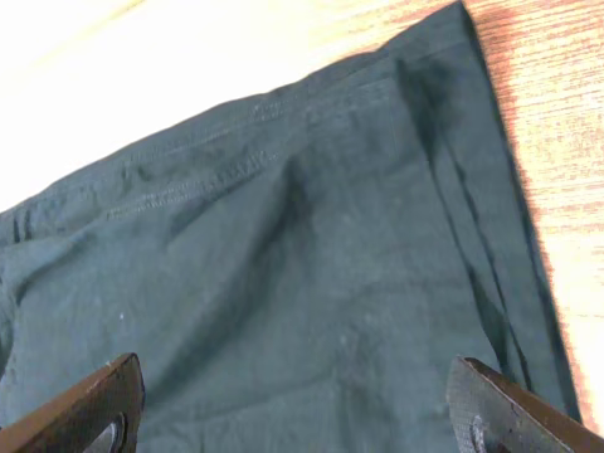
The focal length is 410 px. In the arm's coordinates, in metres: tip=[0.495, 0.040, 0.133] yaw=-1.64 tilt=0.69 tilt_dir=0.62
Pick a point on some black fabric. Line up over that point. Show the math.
Black fabric: at (290, 249)
Where the gripper would land: (427, 309)
Gap right in the picture ≈ -0.086 m
Gap up in the picture ≈ 0.033 m
Picture right, in the arm's axes = (cos(yaw), sin(yaw)) = (cos(-1.64), sin(-1.64)) = (-0.069, -0.998)
Picture up, in the arm's axes = (-sin(yaw), cos(yaw)) = (0.998, -0.069)
Move = gap right × picture right + gap up × picture up = -0.086 × (-0.069, -0.998) + 0.033 × (0.998, -0.069) = (0.039, 0.084) m
Target = tip + move = (0.495, 0.040) + (0.039, 0.084) = (0.534, 0.124) m
Length of the move = √(0.039² + 0.084²) = 0.093 m
Lined up before moving (within 0.02 m)? 0.093 ≥ 0.02, so no
